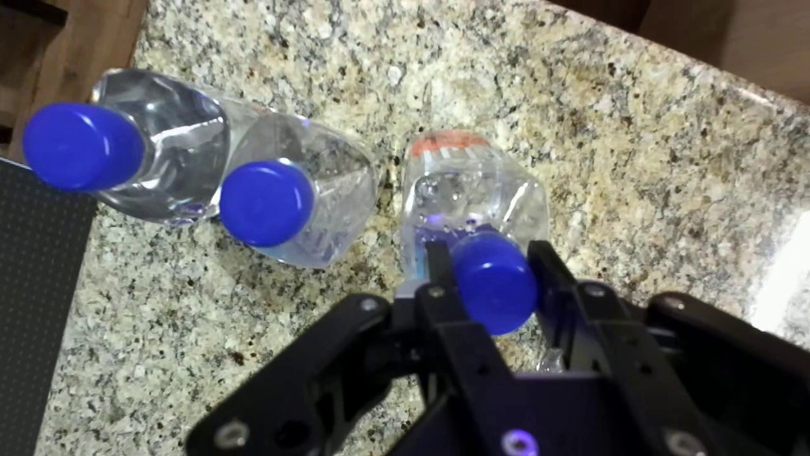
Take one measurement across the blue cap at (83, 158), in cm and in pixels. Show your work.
True span: about 2.9 cm
Edge pixels: (83, 104), (83, 190)
Span in pixels = 190 - 104 = 86 px
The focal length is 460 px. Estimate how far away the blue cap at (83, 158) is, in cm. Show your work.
Distance = focal length * true span / span in pixels = 460 * 2.9 / 86 = 15.5 cm
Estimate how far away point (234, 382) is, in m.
0.36
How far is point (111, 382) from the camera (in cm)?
36.0
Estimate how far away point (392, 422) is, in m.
0.37
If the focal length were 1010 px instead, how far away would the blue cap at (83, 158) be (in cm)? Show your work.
Distance = focal length * true span / span in pixels = 1010 * 2.9 / 86 = 34.1 cm
